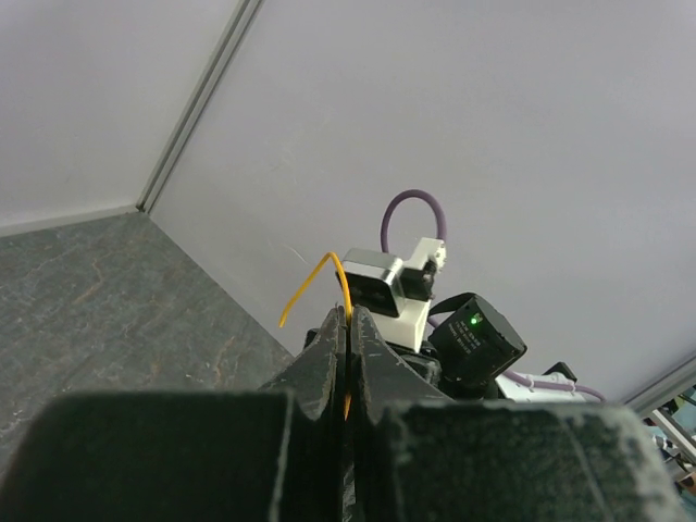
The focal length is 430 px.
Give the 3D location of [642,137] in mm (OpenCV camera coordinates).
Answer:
(446, -193, 654)

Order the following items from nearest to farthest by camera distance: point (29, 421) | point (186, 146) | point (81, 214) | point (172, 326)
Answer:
point (29, 421), point (172, 326), point (81, 214), point (186, 146)

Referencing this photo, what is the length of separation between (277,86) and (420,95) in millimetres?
285

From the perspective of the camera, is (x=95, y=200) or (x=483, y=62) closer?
(x=483, y=62)

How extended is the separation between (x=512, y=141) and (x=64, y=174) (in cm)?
79.1

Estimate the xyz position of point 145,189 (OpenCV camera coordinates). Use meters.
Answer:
(-0.487, -0.168, 0.984)

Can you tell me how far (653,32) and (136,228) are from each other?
3.260 feet

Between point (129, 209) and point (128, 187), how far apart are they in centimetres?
5.6

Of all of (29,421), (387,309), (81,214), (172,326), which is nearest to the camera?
(387,309)

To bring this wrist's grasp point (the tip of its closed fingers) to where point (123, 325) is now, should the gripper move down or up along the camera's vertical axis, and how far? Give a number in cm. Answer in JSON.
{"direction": "down", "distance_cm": 8.9}

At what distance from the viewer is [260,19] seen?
813 mm

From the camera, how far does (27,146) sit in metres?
0.662

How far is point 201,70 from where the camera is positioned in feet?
2.792

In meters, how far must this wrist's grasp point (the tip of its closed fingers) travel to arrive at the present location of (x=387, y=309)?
0.135

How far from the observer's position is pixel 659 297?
2.300ft

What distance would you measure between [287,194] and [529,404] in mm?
879

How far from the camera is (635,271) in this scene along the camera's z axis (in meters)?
0.703

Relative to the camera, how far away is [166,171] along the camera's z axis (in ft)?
3.148

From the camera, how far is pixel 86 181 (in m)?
0.817

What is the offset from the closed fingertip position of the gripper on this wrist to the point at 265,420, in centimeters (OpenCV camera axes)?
(-0.4, -0.7, -11.7)

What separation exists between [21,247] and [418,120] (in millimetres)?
713

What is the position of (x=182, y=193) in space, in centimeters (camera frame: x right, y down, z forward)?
(-39.6, -15.8, 97.4)

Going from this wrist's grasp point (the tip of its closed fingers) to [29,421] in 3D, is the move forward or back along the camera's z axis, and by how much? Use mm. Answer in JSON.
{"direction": "forward", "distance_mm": 385}

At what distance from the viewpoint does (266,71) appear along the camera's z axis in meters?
0.835

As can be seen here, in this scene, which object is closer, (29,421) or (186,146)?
(29,421)

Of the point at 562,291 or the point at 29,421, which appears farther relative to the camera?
the point at 562,291

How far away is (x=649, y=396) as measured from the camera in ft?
2.407
